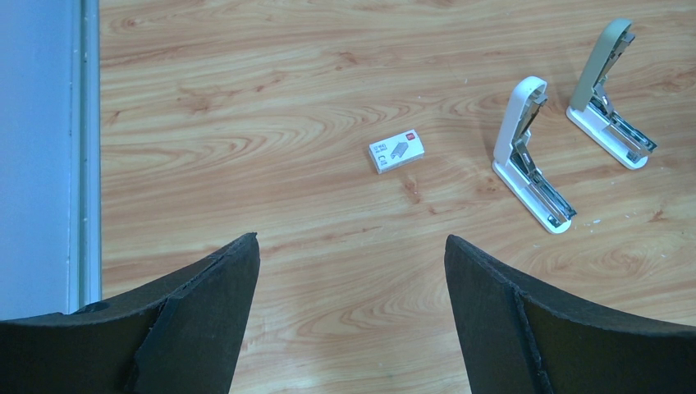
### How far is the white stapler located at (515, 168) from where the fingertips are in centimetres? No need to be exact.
29

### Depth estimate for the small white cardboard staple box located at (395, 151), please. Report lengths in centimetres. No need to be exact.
38

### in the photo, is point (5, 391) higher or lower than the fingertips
lower

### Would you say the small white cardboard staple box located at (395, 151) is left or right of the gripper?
right

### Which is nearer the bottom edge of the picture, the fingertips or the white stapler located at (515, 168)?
the fingertips

